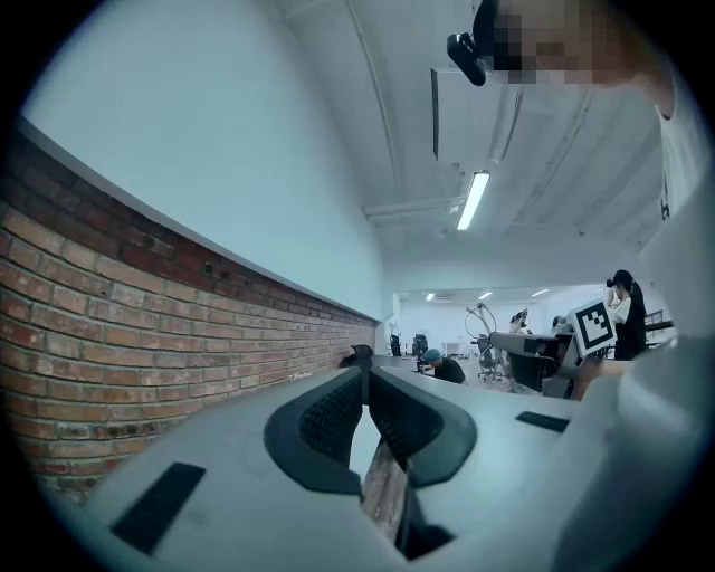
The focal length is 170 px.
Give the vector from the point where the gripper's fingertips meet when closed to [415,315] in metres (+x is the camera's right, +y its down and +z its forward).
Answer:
(1.822, 0.947, 5.307)

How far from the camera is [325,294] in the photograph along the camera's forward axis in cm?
117.9

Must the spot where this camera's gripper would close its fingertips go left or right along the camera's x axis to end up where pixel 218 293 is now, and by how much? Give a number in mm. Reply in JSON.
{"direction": "left", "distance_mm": 580}

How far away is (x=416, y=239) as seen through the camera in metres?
3.575

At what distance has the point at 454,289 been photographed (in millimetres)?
3210

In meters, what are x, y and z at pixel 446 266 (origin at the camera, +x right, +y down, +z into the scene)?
(1.818, -0.407, 3.319)

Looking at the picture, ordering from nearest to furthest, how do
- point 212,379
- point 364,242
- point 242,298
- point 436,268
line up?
point 212,379
point 242,298
point 364,242
point 436,268

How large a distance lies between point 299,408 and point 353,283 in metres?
1.703

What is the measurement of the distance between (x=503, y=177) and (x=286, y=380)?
333.2 cm

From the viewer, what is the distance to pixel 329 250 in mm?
1245

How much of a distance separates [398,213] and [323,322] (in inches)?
70.01

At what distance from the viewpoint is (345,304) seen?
5.027ft

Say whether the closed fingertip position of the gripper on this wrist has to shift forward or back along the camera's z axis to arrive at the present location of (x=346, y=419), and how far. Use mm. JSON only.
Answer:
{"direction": "back", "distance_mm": 24}

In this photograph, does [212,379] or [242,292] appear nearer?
[212,379]

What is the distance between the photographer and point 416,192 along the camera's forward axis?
234.5 centimetres

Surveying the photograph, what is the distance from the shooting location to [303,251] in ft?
3.053

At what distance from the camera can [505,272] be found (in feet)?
9.487

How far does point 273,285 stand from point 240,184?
53.1 cm

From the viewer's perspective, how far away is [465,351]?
4.728 metres

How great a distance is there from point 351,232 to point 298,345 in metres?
1.231

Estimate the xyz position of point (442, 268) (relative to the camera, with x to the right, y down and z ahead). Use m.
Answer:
(1.745, -0.359, 3.334)

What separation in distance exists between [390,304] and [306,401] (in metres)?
3.485

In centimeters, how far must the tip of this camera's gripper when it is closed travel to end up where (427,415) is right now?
5.5

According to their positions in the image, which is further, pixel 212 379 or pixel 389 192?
pixel 389 192

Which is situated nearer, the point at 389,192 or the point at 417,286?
the point at 389,192

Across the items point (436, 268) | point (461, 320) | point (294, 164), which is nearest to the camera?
point (294, 164)

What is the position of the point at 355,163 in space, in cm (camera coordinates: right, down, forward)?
(-5.3, -152.2, 183.0)
